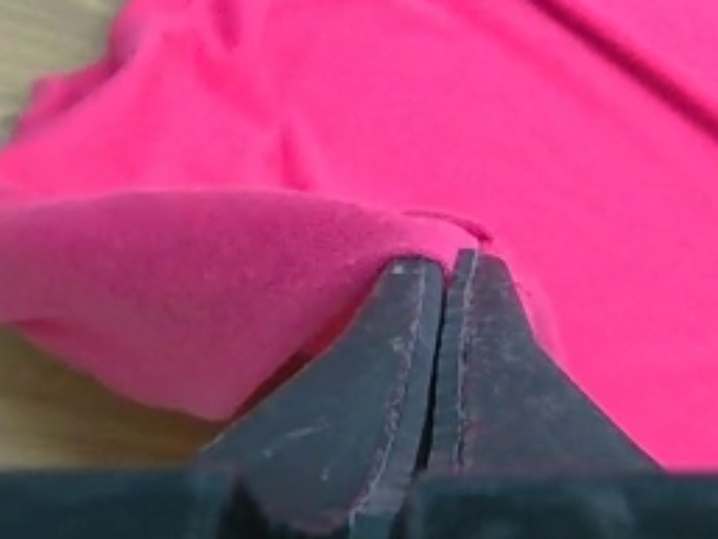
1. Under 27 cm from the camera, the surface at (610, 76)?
nope
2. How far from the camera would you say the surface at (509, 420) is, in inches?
Somewhere near 3.5 in.
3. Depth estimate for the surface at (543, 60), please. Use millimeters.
458 mm, roughly.
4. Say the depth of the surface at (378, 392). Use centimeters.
The camera is 9.6 cm from the surface at (378, 392).
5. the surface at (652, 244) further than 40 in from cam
nope
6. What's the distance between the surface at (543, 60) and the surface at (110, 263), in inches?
Around 10.7 in.
